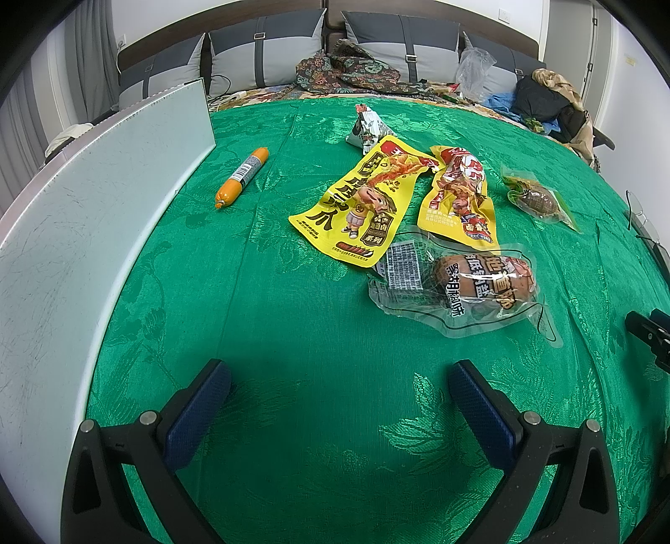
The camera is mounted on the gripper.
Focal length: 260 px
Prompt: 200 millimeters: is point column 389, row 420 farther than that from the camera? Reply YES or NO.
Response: NO.

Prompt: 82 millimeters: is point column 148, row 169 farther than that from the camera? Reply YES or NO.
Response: YES.

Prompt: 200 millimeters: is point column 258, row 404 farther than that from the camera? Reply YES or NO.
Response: NO.

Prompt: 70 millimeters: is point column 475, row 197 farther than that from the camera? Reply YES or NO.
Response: YES.

